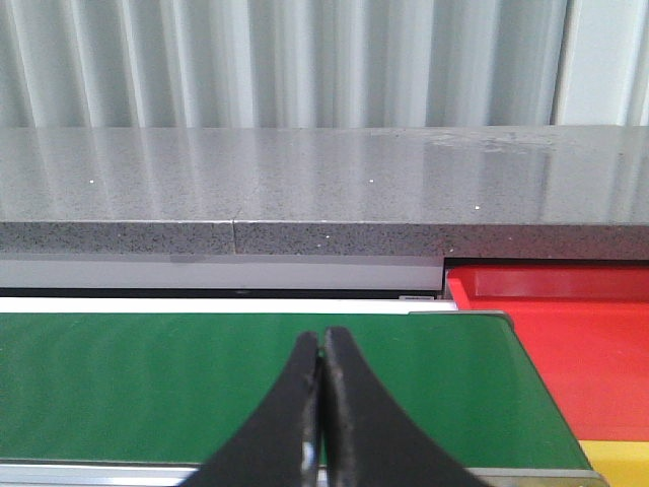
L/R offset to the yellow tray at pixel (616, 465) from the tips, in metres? About 0.17 m to the right, I think.
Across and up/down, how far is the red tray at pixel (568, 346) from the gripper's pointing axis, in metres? The in-plane displacement from the gripper axis to the red tray at pixel (568, 346) amounts to 0.22 m to the right and 0.19 m down.
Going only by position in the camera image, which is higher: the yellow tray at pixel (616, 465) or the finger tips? In the camera image, the finger tips appear higher than the yellow tray at pixel (616, 465).
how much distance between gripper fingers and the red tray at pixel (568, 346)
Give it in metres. Around 0.42 m, I'd say.
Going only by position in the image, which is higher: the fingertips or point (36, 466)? The fingertips are higher in the image.
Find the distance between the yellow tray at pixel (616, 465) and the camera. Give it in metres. That's 0.30 m.
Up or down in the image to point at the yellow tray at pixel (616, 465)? Head down to aim at the yellow tray at pixel (616, 465).
